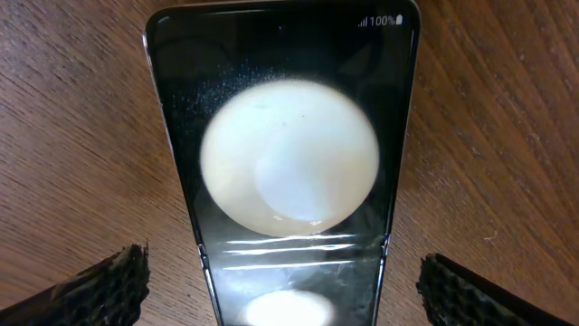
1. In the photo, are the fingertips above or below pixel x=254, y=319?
Above.
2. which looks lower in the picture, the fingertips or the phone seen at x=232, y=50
The fingertips.
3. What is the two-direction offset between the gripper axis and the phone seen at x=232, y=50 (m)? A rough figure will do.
Left 0.01 m / up 0.07 m.
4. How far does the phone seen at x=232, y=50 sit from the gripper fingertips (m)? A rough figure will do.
Approximately 0.07 m.
